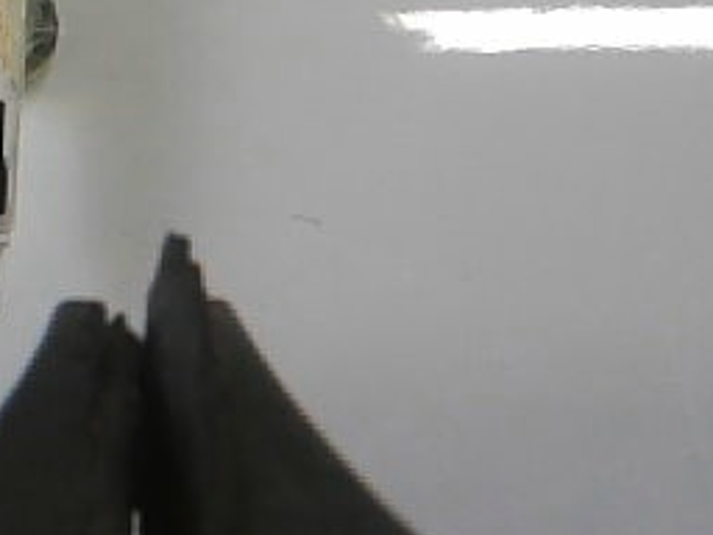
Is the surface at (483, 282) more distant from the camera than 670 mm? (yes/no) no
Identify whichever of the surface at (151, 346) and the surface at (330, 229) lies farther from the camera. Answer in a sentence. Between the surface at (330, 229) and the surface at (151, 346), the one that lies farther from the camera is the surface at (330, 229).
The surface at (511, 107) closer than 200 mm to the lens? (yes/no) no
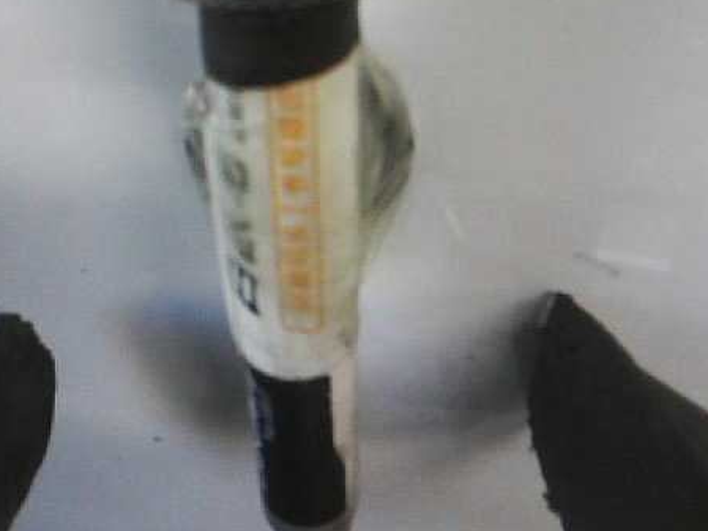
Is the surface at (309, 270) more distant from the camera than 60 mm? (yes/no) yes
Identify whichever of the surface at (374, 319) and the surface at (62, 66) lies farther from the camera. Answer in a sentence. Between the surface at (62, 66) and the surface at (374, 319), the one that lies farther from the camera is the surface at (374, 319).
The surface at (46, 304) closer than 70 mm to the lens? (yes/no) no
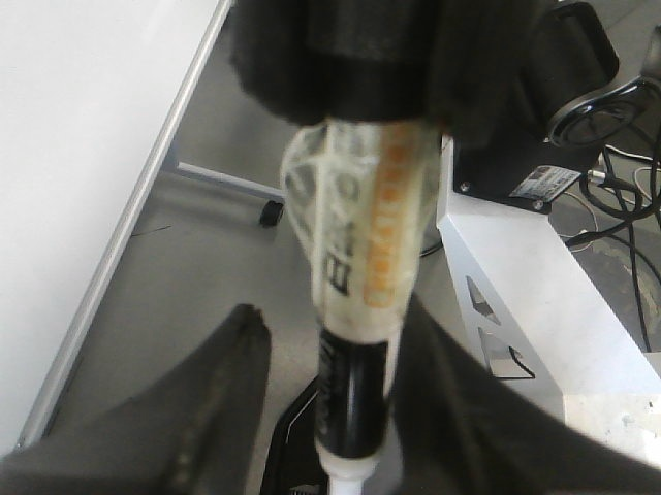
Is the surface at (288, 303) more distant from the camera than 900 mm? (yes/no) yes
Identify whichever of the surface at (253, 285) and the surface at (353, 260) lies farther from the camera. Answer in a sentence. Between the surface at (353, 260) and the surface at (253, 285), the one that lies farther from the camera is the surface at (253, 285).
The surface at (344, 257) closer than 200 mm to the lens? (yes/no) yes
